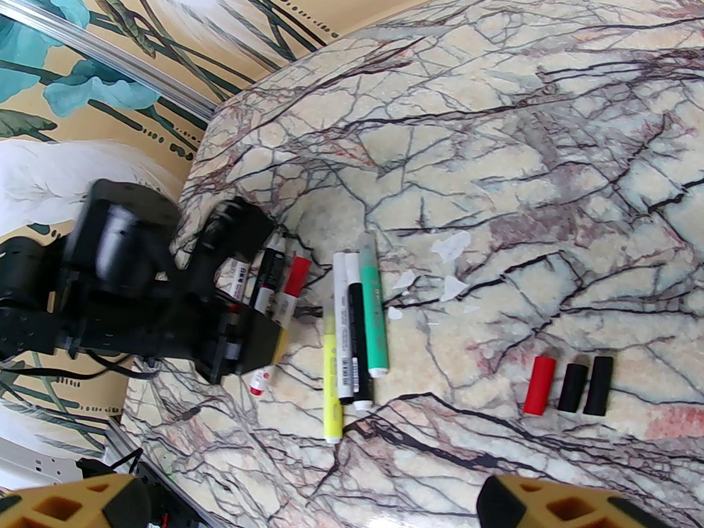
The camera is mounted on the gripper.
(1) Which side of centre would the red pen cap seen at (544, 365) appear on in a copy of this photo wrongly mirrored left-to-right twice, left or right?
Solution: right
(2) If one arm comes in from the left edge of the photo and another from the right, which arm is nearer to the black cap seen at (576, 373), right or left?
Solution: right
(3) Which direction, right or left, do you sweep the red pen cap seen at (544, 365) to get it closer to the gripper, as the camera sees it?
Solution: left
